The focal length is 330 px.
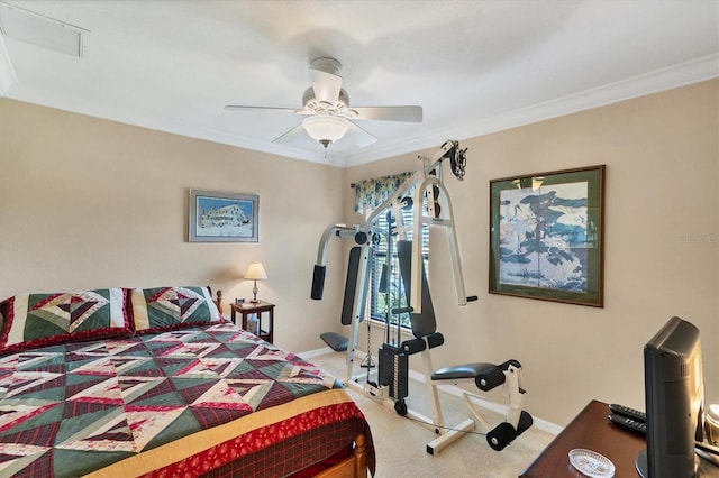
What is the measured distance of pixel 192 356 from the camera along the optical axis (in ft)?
6.58

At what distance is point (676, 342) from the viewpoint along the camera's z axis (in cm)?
80

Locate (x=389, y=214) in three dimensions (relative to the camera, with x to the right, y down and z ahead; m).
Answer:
(0.29, -0.23, 3.16)

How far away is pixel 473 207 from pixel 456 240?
68cm

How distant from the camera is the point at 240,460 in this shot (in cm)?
125

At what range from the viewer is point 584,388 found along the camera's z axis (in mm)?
2320

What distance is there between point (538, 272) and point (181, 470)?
98.5 inches

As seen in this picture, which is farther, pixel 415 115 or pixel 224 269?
pixel 224 269

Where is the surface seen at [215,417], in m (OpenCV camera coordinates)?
(-0.58, 0.72, 1.32)

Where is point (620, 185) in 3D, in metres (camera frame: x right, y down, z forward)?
(1.75, -0.36, 2.20)

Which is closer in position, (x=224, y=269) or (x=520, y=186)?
(x=520, y=186)

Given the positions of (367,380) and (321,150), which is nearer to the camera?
(367,380)

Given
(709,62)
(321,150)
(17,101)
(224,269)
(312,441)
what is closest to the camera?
(312,441)

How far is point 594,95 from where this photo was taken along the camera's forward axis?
228cm

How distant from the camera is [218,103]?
2627 millimetres

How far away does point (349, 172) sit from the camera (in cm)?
430

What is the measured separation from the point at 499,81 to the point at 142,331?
10.3 ft

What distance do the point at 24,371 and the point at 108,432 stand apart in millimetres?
998

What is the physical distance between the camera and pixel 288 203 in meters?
3.85

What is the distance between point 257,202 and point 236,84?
1.50 metres

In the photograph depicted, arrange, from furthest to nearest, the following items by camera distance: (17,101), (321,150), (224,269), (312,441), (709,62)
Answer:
(321,150) > (224,269) > (17,101) > (709,62) > (312,441)

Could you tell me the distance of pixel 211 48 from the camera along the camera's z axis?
6.08 feet

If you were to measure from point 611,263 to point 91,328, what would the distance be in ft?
11.8
